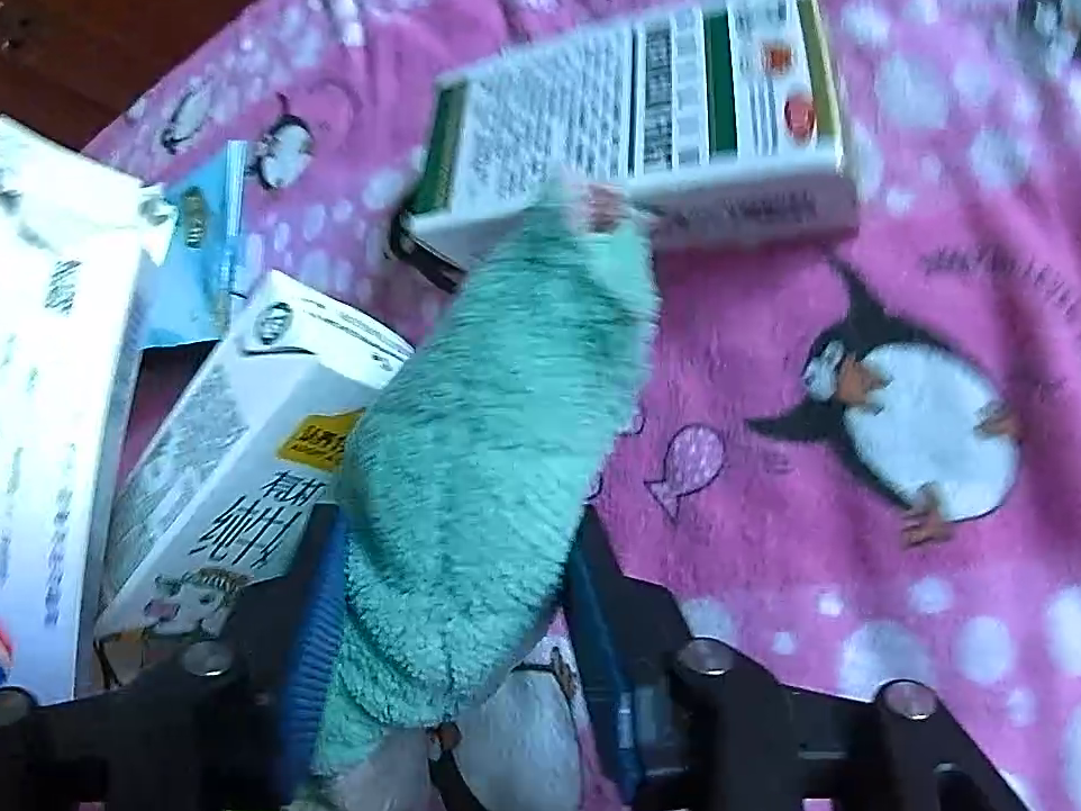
Which direction, right or left, would a robot push the milk carton at [233, 453] to get it to the teal fuzzy cloth at [491, 442]? Format: JSON
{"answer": "right"}
If the robot picked up the milk carton at [233, 453] and carried it to the teal fuzzy cloth at [491, 442], would that object end up farther from the camera or closer to it than where it started? Format: JSON
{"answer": "closer"}
Hey, quick question: would the teal fuzzy cloth at [491, 442] be too wide for the gripper if the fingers open to 21mm? Format: JSON
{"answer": true}
